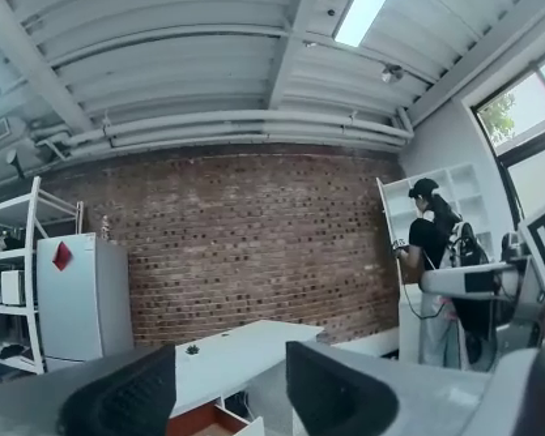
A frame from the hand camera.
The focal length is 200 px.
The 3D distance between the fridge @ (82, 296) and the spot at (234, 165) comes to 164 cm.
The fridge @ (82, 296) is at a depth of 75 cm.
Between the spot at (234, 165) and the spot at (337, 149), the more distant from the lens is the spot at (337, 149).
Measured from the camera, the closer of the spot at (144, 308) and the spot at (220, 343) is the spot at (220, 343).
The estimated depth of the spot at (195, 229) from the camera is 160 cm.
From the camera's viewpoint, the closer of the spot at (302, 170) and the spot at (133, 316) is the spot at (133, 316).
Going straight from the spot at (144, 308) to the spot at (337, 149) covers 255 cm.
